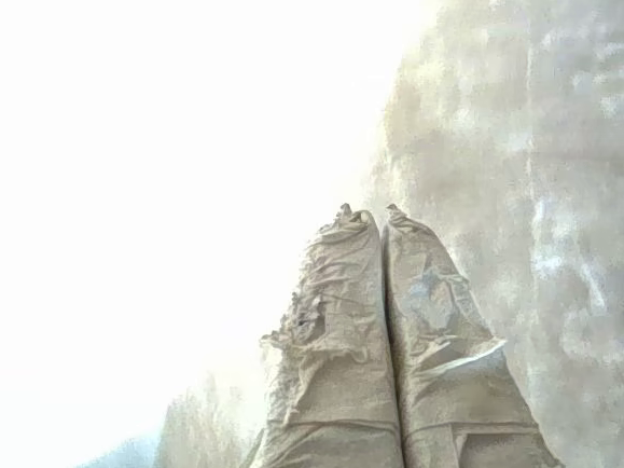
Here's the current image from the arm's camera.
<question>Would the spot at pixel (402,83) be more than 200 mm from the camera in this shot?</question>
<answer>Yes.</answer>
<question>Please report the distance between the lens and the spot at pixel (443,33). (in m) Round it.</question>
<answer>About 0.30 m.</answer>
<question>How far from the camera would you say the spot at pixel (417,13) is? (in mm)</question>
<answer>About 316 mm.</answer>
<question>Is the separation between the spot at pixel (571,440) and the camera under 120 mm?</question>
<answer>No.</answer>
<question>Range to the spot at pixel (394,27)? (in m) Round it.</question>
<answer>About 0.33 m.</answer>
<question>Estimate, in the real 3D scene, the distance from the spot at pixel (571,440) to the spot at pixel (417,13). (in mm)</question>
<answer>About 193 mm.</answer>
